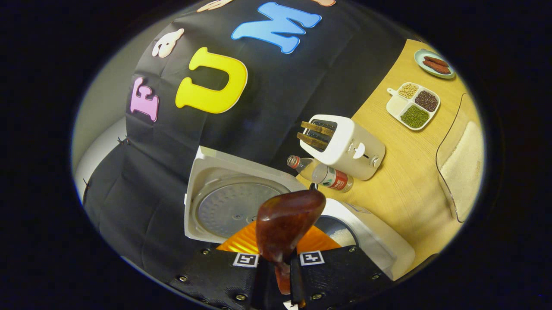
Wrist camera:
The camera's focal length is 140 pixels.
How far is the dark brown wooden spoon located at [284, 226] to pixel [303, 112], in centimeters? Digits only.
52.8
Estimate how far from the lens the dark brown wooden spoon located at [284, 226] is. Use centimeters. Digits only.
5.8
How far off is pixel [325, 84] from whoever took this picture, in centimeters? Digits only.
44.6
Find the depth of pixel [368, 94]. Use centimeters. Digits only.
44.5
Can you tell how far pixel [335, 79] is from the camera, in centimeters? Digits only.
42.7
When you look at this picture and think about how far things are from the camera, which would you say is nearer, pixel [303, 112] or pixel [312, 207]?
pixel [312, 207]
